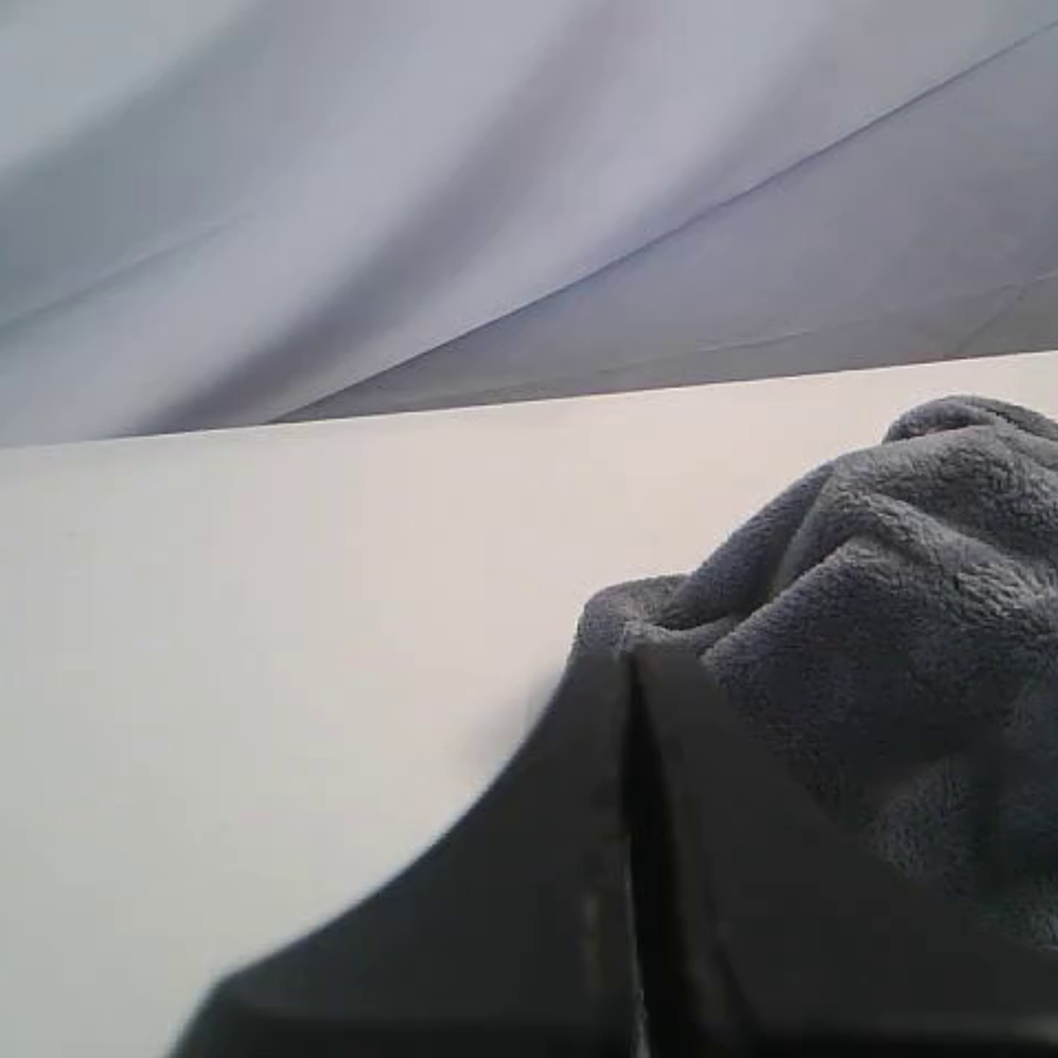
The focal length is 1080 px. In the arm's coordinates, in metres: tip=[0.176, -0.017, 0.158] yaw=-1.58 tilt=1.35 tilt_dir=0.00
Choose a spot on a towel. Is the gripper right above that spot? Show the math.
Towel: at (1021, 640)
Spot straight below the gripper: below the picture
Offset right in the picture ≈ 0.106 m
Offset up in the picture ≈ 0.153 m
Picture right, in the arm's axes = (cos(yaw), sin(yaw)) = (cos(-1.58), sin(-1.58)) = (-0.009, -1.000)
Picture up, in the arm's axes = (-sin(yaw), cos(yaw)) = (1.000, -0.009)
Move = offset right × picture right + offset up × picture up = 0.106 × (-0.009, -1.000) + 0.153 × (1.000, -0.009) = (0.152, -0.107) m
Target = tip + move = (0.176, -0.017) + (0.152, -0.107) = (0.328, -0.124) m
Length of the move = √(0.152² + (-0.107)²) = 0.186 m
Lined up (within 0.02 m)? 0.186 ≥ 0.02, so no
